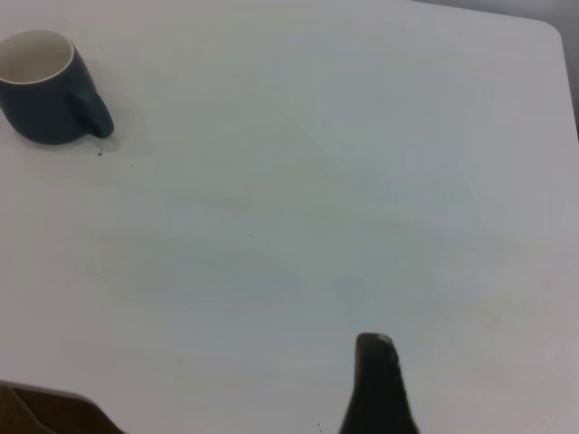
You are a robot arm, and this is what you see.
Could you estimate how far the grey cup @ column 49, row 86 is from the camera?

20.3 inches, roughly.

Which is nearest the camera out of the point at column 241, row 231 and the point at column 78, row 419?

Looks like the point at column 78, row 419.

Which lies at the greater depth: the point at column 133, row 299 or the point at column 112, row 88?

The point at column 112, row 88 is more distant.

how far between the grey cup @ column 49, row 86 and the point at column 241, row 288

It comes to 10.2 inches.

What's the depth of the point at column 307, row 18 in this frame?

Roughly 27.9 inches.

